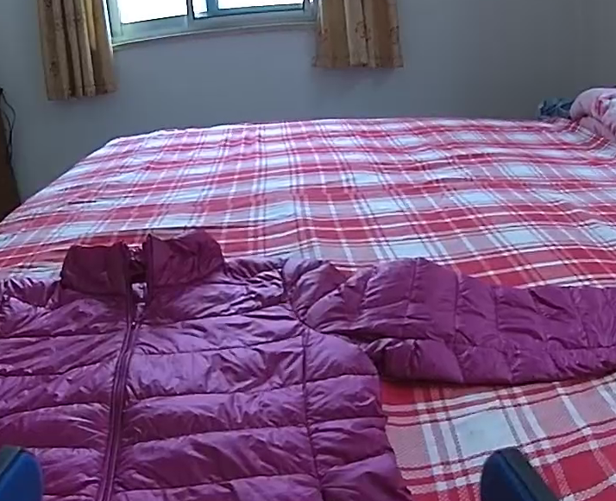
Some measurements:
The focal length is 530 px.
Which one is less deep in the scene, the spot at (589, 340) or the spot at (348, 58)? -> The closer one is the spot at (589, 340).
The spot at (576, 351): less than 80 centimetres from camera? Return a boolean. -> true
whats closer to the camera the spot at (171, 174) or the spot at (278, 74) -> It looks like the spot at (171, 174) is nearer.
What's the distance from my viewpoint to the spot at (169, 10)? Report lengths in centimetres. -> 224 centimetres, roughly.
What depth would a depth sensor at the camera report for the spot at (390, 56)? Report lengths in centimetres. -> The spot at (390, 56) sits about 213 centimetres away.
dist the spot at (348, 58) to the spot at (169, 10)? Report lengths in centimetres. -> roughly 86 centimetres
